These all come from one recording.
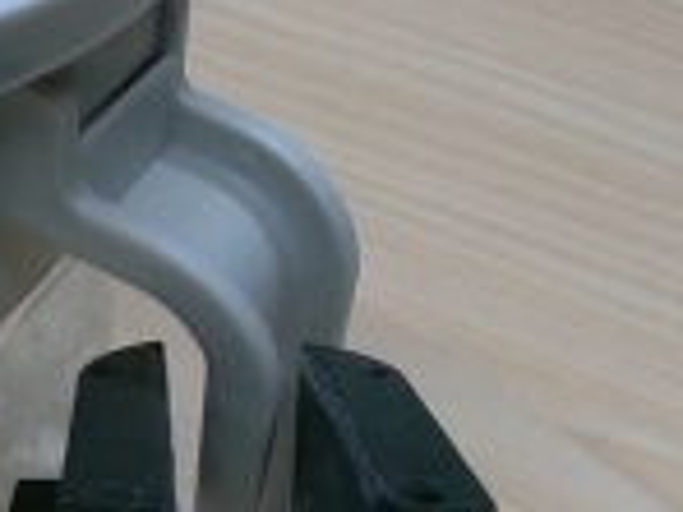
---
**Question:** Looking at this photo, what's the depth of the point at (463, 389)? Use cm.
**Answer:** Approximately 20.7 cm.

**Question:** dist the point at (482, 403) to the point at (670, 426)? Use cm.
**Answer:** Approximately 3.8 cm.

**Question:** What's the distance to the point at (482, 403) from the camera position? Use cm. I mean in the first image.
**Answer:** Approximately 20.6 cm.

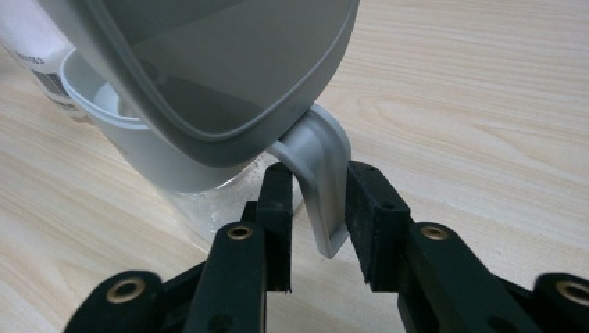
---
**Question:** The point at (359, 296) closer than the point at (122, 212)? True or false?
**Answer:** True.

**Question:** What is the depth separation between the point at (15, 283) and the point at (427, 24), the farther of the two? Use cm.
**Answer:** Approximately 11.0 cm.

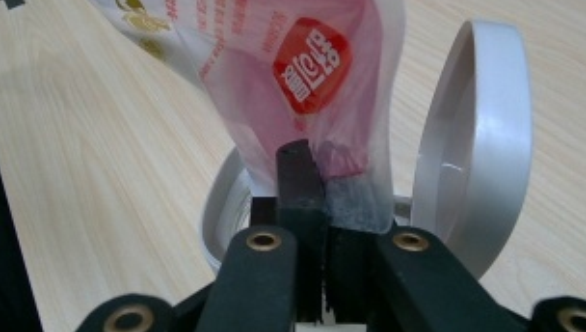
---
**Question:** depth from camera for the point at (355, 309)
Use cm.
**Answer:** Approximately 8.3 cm.

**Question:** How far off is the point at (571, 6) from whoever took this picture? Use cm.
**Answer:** Approximately 39.3 cm.

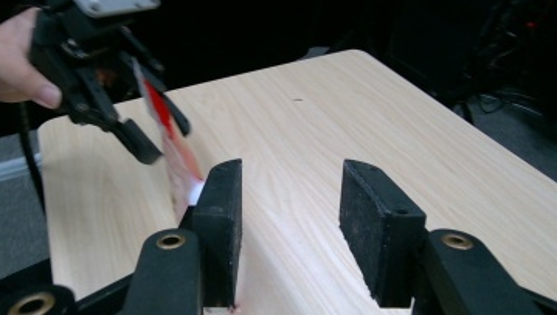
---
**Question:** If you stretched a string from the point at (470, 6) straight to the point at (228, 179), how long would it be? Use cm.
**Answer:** Approximately 155.7 cm.

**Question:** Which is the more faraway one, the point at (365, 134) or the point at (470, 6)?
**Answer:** The point at (470, 6).

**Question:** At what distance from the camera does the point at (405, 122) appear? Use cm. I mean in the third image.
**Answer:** Approximately 32.6 cm.

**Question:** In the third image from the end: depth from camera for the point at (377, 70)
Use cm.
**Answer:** Approximately 25.0 cm.

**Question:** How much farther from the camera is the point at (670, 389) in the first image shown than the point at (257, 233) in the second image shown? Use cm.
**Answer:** 15.1 cm.

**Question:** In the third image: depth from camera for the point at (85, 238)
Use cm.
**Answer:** Approximately 28.7 cm.

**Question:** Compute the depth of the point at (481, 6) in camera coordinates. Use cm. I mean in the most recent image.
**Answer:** Approximately 131.4 cm.

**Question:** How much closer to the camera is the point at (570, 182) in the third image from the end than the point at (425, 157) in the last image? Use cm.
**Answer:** 30.4 cm.

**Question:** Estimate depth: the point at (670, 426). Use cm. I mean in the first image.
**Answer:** Approximately 21.3 cm.

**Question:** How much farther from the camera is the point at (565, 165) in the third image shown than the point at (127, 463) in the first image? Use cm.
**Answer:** 21.3 cm.

